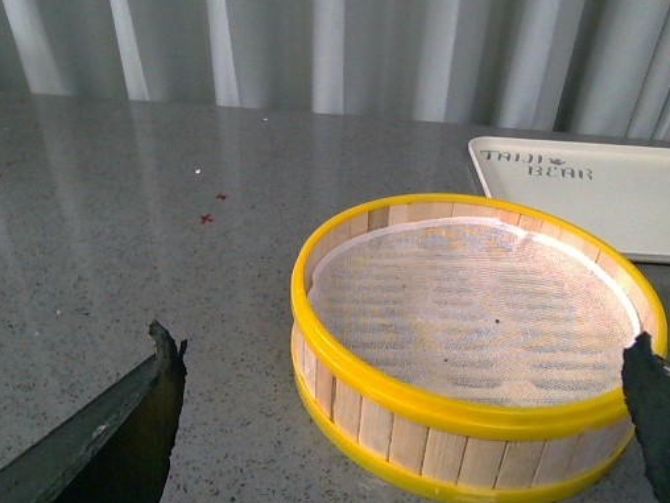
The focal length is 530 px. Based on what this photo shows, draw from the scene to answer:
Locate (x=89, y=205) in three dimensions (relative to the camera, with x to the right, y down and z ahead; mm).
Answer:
(-238, -45, 515)

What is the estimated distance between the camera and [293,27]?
0.734 m

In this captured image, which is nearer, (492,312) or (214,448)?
(214,448)

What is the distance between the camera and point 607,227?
51.1 centimetres

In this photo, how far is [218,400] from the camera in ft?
1.035

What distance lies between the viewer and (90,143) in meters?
0.651

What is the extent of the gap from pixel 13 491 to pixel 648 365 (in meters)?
0.098

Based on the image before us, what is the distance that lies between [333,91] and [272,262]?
0.393 metres

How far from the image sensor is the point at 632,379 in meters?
0.095

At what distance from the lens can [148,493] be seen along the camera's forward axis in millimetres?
86

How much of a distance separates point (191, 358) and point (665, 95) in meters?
0.705

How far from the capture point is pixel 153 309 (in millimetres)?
386

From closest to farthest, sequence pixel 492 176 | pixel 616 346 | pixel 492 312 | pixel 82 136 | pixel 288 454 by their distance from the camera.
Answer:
pixel 288 454 → pixel 616 346 → pixel 492 312 → pixel 492 176 → pixel 82 136

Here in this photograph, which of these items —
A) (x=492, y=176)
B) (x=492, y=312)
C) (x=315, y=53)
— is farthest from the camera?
(x=315, y=53)

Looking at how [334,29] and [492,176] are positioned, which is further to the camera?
[334,29]

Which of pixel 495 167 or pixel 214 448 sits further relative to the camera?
pixel 495 167

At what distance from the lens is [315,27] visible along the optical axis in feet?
2.330

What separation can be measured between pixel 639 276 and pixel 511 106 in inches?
19.16

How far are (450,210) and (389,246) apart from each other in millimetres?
57

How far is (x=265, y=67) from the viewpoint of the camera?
29.93 inches

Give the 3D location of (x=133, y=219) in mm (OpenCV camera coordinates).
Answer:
(-187, -29, 495)

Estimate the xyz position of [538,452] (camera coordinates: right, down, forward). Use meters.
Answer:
(0.094, 0.092, 0.238)

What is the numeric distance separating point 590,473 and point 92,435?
26.4 cm
